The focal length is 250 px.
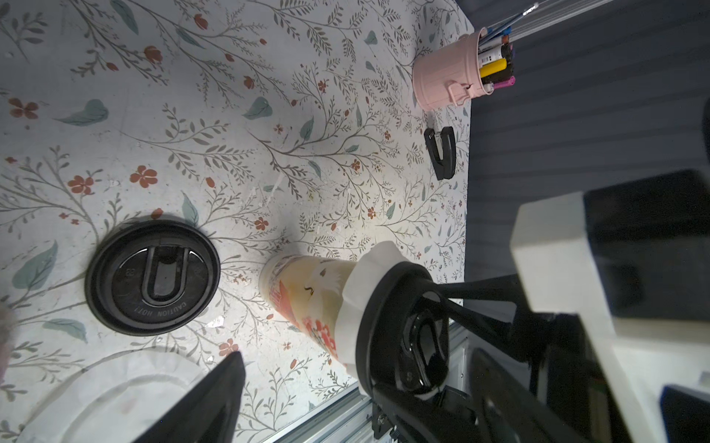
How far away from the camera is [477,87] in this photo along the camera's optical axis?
0.398 metres

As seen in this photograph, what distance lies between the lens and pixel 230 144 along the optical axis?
24.6cm

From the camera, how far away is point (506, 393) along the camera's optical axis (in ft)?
0.237

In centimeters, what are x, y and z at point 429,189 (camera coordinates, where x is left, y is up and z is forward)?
(-15.7, 6.2, 51.6)

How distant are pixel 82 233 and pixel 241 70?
0.186m

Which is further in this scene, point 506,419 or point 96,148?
point 96,148

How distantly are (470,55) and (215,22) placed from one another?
1.144 ft

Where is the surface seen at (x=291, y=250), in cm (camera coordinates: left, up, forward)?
(7.5, -3.2, 29.9)

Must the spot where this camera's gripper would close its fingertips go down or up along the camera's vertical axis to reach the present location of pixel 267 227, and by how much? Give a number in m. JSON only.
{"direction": "up", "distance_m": 0.044}

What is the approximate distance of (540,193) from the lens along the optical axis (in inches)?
23.06

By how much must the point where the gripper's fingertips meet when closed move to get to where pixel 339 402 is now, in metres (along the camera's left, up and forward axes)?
(0.021, -0.202, 0.274)

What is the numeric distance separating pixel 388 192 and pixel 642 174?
0.497 meters

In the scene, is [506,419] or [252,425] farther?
[252,425]

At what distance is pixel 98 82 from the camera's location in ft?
0.596

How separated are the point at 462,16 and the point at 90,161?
72.7 cm

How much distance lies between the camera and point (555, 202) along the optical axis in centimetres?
8.1

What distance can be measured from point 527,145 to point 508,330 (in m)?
0.597

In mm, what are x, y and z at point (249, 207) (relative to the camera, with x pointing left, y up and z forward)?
(111, 14, 262)

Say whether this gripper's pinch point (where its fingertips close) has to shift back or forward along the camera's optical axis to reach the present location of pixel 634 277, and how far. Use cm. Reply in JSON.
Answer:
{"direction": "back", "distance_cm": 3.8}

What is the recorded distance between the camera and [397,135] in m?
0.433

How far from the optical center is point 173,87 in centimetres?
21.2

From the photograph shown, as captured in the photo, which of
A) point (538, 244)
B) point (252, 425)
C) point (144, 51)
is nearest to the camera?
point (538, 244)

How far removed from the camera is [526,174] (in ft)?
1.980

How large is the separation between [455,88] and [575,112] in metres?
0.334

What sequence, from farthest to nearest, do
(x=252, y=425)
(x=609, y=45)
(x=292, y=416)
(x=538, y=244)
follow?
(x=609, y=45)
(x=292, y=416)
(x=252, y=425)
(x=538, y=244)

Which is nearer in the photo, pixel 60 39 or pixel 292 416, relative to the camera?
pixel 60 39

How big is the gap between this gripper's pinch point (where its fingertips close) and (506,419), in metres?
0.050
